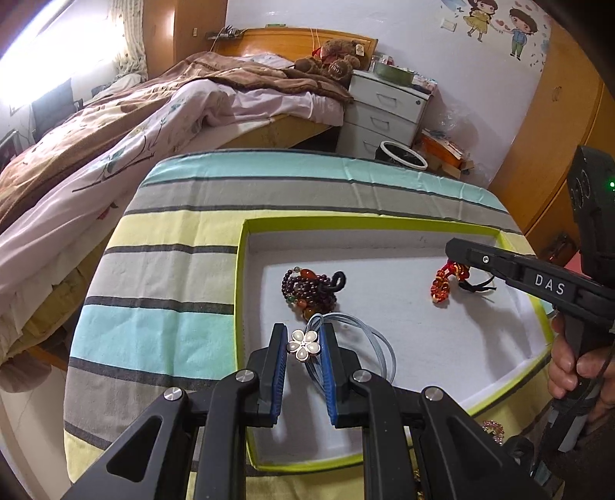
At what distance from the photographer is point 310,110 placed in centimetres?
79.9

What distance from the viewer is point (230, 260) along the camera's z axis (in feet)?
0.565

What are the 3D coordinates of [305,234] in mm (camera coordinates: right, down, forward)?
(0, -26, 175)

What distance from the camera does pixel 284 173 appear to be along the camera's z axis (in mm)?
249

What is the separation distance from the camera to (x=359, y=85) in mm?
883

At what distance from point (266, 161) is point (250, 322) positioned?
19.8 cm

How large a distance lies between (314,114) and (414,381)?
1010 mm

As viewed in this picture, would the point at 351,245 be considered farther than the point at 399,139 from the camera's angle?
No

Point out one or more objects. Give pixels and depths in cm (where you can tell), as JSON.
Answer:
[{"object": "flower pendant", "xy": [304, 345], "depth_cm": 12.4}, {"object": "dark bead bracelet", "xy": [311, 289]}, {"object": "green-rimmed tray", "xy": [242, 292]}, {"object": "red beaded charm", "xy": [442, 287], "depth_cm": 16.6}]

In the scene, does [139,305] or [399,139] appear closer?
[139,305]

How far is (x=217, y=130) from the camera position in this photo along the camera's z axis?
57.1 centimetres

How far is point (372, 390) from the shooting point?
0.070 meters

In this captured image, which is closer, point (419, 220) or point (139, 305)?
point (139, 305)

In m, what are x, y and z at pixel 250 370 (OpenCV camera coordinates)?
(-0.020, 0.038, 0.080)

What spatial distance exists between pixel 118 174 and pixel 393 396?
1.743 ft

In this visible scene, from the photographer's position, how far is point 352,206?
23.1 centimetres

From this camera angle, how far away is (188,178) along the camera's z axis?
0.228 meters

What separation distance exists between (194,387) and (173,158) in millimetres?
274
